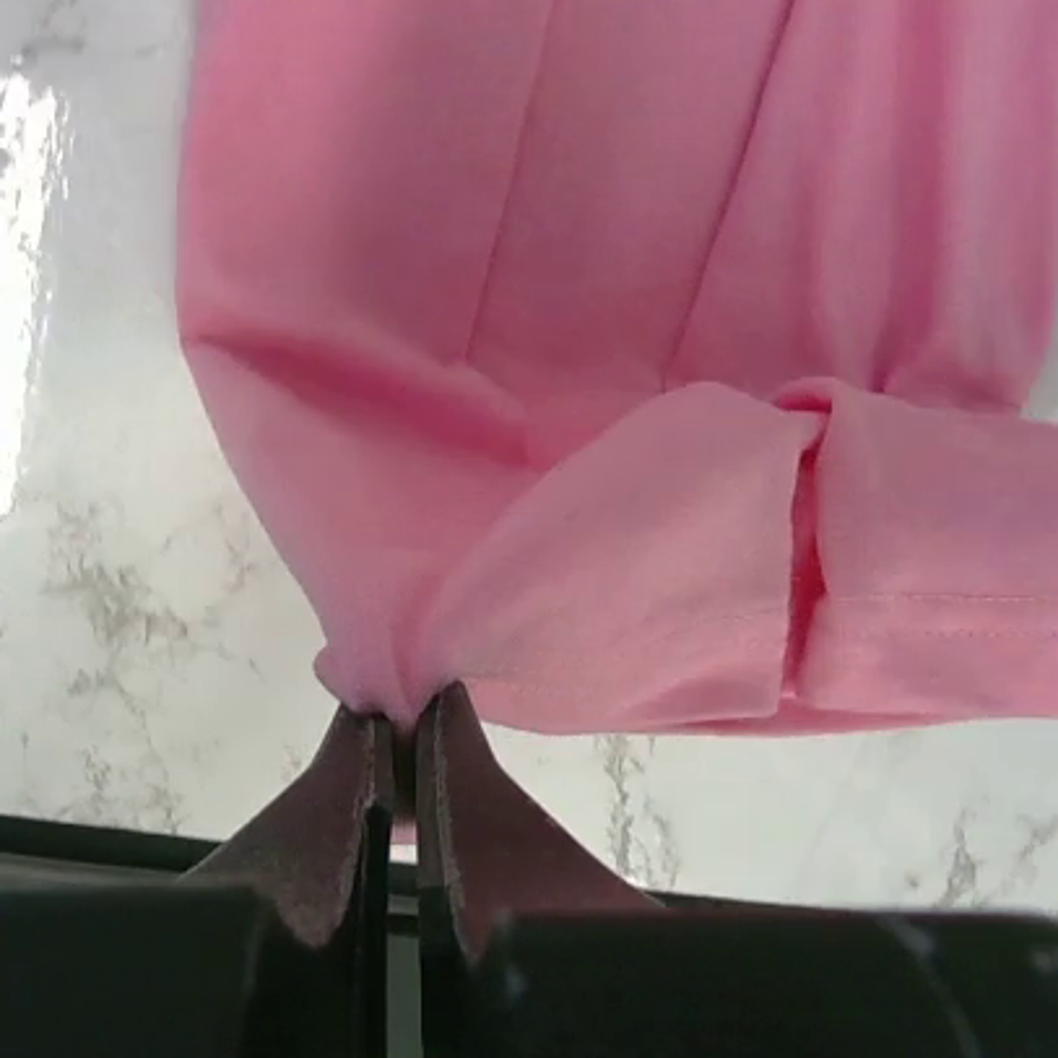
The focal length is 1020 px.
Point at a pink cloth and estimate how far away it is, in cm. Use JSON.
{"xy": [622, 276], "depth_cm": 27.5}
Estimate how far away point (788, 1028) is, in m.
0.031
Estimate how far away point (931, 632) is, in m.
0.173
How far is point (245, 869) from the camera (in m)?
0.081
